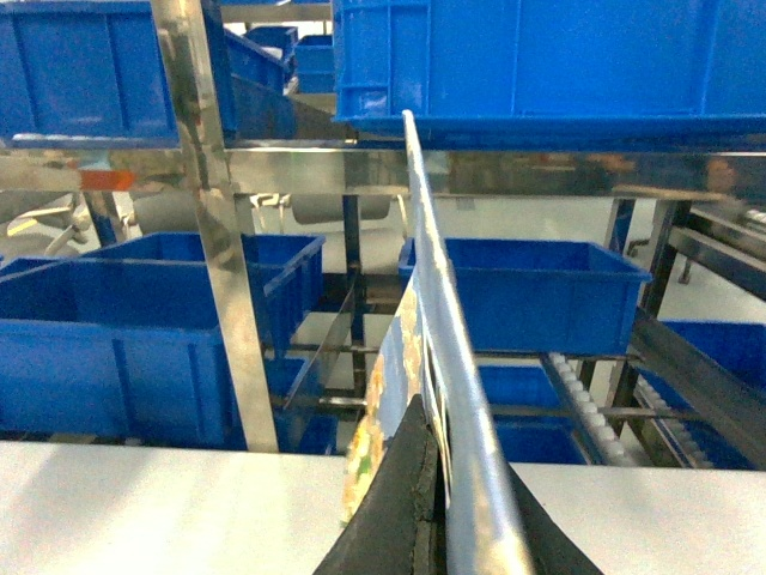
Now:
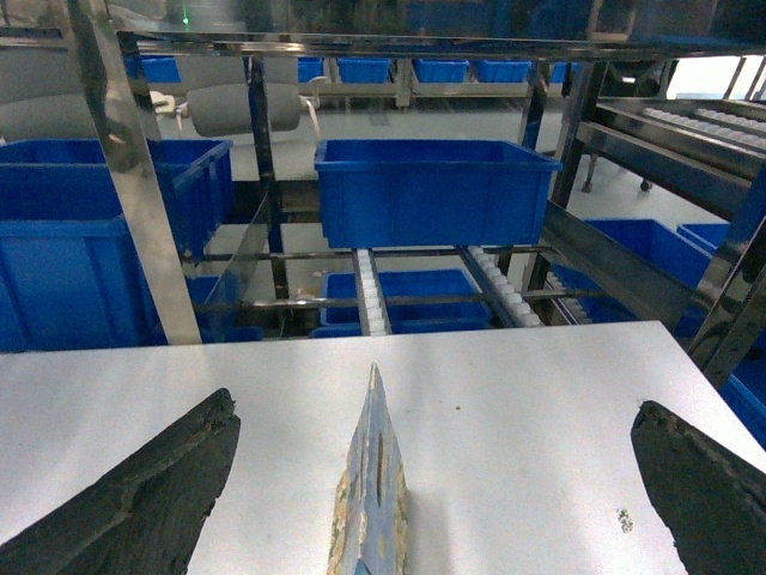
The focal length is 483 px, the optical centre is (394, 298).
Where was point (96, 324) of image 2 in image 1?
[187, 419]
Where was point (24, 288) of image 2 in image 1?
[133, 383]
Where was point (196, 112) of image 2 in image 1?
[297, 203]
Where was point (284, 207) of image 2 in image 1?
[368, 299]
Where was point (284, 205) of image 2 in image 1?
[368, 296]
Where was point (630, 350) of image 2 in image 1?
[731, 505]
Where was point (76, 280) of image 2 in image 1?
[175, 380]
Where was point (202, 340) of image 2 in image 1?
[279, 447]
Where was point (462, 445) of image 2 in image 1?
out of view
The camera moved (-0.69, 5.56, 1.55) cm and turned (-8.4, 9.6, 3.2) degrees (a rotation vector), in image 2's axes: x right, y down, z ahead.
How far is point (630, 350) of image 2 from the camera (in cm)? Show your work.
Same point in image 1: (731, 505)
Lens distortion: small
Corrected for the turn = (731, 505) rotated by (8.4, -9.6, -3.2) degrees = (618, 397)
Parallax in y = 397 − 350 = 47 px
Pixels from centre = 397 − 298 = 99 px
Depth = (focal length × move down − pixels from centre × move ahead) ÷ parallax = (483 × 5.56 − 99 × 1.55) ÷ 47 = (2685.48 − 153.45) ÷ 47 = 2532.03 ÷ 47 = 53.9 cm
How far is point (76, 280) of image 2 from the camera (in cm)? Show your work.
Same point in image 1: (175, 380)
Lens distortion: small
Corrected for the turn = (175, 380) rotated by (8.4, -9.6, -3.2) degrees = (77, 328)
Parallax in y = 328 − 280 = 48 px
Pixels from centre = 328 − 298 = 30 px
Depth = (focal length × move down − pixels from centre × move ahead) ÷ parallax = (483 × 5.56 − 30 × 1.55) ÷ 48 = (2685.48 − 46.5) ÷ 48 = 2638.98 ÷ 48 = 55.0 cm
